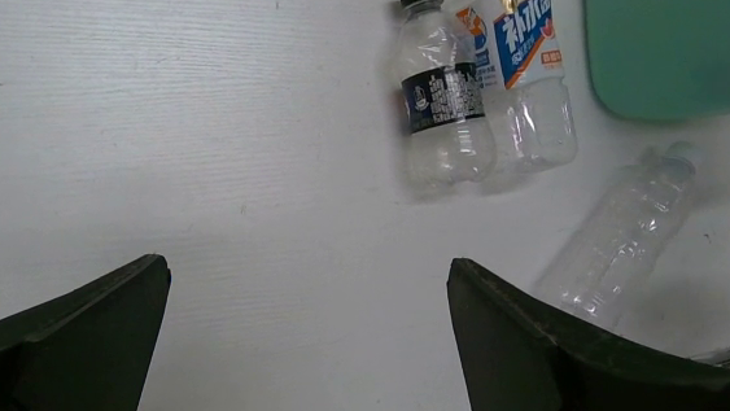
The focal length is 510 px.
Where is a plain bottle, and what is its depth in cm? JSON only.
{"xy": [450, 141], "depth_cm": 36.6}
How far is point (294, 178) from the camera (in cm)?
37.9
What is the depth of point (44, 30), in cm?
31.7
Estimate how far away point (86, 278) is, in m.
0.332
